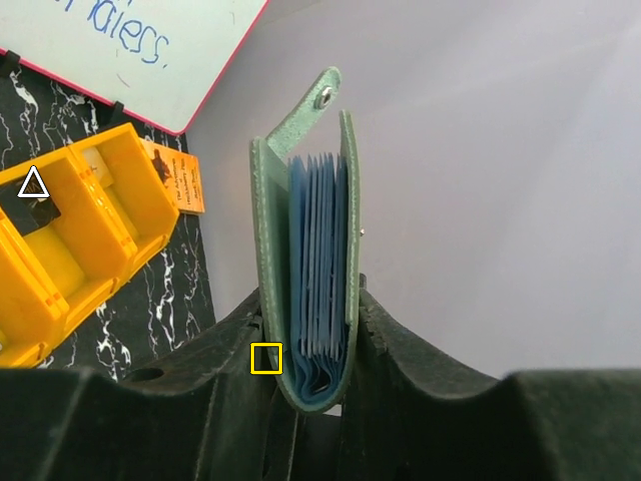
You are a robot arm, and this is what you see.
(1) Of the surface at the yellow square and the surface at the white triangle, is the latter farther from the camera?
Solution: Yes.
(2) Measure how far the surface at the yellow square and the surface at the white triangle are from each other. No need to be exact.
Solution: 49 cm.
